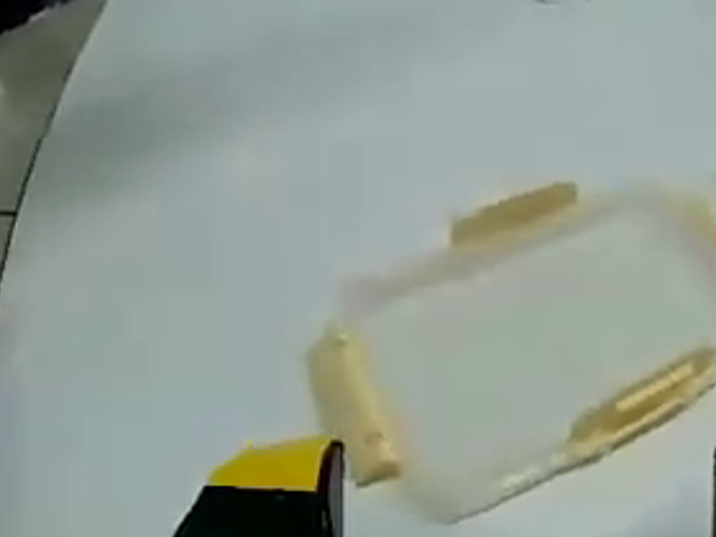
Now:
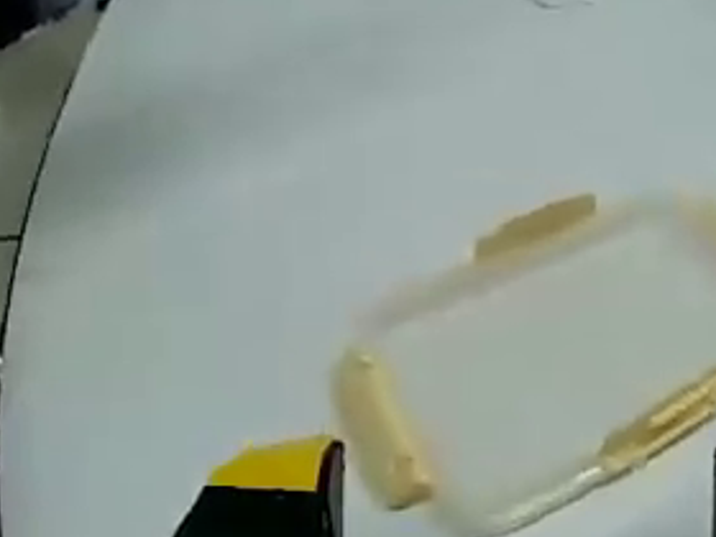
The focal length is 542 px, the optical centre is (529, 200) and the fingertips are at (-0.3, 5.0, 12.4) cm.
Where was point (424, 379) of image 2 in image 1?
[399, 359]
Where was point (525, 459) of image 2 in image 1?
[499, 441]
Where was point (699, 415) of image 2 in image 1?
[667, 404]
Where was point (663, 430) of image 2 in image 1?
[631, 418]
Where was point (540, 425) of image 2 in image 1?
[512, 408]
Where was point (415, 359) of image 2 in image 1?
[390, 338]
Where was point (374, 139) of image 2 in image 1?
[365, 127]
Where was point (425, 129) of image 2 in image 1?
[416, 118]
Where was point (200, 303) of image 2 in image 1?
[189, 283]
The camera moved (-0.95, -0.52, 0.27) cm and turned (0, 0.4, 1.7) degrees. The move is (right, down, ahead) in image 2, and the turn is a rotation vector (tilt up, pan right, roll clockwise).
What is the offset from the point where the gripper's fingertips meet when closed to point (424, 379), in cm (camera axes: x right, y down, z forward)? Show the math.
In image 1: (399, 359)
Lens distortion: small
Without the rotation = (399, 359) rotated by (0, -0.4, -1.7) degrees = (400, 363)
Shift in x = 400 − 424 = -24 px
Pixels from centre = 400 − 529 = -129 px
Depth = (focal length × move right − pixels from centre × move ahead) / shift = (542 × (-0.95) − (-129) × 0.27) / (-24) = (-514.9 − (-34.83)) / (-24) = -480.07 / (-24) = 20.0 cm
Right of the camera ≈ -4.1 cm
Down from the camera ≈ 7.0 cm
Offset = (right, down, depth) − fingertips = (-4.1, 7.0, 20.0) − (-0.3, 5.0, 12.4) = (-3.8, 2.0, 7.6) cm
Is that point where the fingertips would close? no
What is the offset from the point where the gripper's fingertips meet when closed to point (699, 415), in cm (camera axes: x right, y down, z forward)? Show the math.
In image 1: (667, 404)
Lens distortion: too large to triangulate
Estimated depth ≈ 18.2 cm
Right of the camera ≈ 6.3 cm
Down from the camera ≈ 8.0 cm
Offset = (right, down, depth) − fingertips = (6.3, 8.0, 18.2) − (-0.3, 5.0, 12.4) = (6.6, 3.0, 5.8) cm
Is that point where the fingertips would close? no
